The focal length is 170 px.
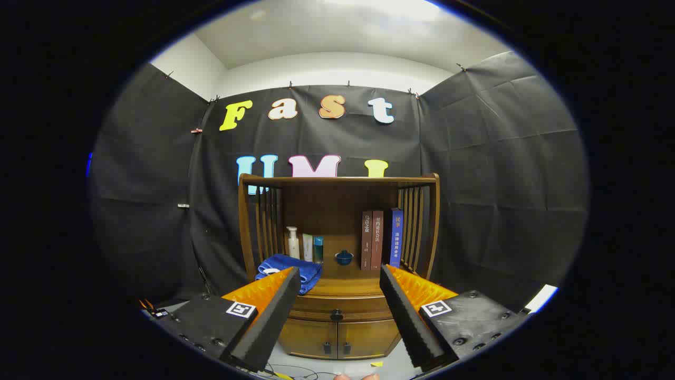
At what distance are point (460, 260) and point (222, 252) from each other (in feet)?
5.301

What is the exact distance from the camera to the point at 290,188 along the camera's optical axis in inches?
29.60

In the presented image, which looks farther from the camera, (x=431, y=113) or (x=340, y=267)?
(x=431, y=113)

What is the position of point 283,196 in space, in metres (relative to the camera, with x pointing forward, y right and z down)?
(0.749, -0.264, -0.006)

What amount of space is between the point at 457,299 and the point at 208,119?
5.904ft

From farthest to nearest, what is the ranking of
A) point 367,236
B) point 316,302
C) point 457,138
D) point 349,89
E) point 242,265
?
point 349,89, point 242,265, point 457,138, point 367,236, point 316,302

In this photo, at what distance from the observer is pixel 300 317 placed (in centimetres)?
41.1

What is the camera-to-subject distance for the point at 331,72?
3.958 feet

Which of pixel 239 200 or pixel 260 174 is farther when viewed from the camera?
pixel 260 174

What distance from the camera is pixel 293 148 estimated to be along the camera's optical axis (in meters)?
1.114

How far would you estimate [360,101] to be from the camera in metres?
1.161

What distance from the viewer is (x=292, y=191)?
0.751 metres

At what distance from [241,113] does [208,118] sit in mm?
372

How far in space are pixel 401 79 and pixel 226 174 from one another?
1.827 meters

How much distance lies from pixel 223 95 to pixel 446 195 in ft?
7.051

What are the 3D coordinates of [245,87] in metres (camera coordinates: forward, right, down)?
(1.121, -0.924, -1.207)

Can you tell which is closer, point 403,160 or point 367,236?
point 367,236

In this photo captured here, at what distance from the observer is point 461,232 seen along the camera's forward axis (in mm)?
792

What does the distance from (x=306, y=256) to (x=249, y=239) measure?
0.288m

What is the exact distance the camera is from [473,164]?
74.8 centimetres

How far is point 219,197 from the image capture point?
1021 mm

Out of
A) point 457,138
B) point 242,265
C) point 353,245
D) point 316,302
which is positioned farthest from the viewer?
point 242,265

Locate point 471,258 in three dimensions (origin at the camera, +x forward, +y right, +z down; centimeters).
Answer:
(68.5, 70.4, 38.5)
